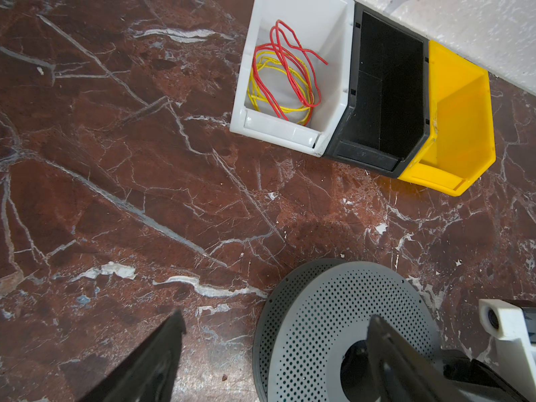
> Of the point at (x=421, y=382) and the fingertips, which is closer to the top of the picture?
The fingertips.
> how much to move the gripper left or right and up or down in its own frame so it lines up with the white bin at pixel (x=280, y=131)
1.1 centimeters to the right, 3.6 centimeters up.
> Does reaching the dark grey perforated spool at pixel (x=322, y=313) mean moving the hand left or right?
Right.
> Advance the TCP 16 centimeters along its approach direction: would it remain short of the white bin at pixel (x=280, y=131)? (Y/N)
Y.
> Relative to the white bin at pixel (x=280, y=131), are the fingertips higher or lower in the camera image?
Lower.
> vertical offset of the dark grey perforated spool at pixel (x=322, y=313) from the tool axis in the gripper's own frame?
10.1 centimeters down.
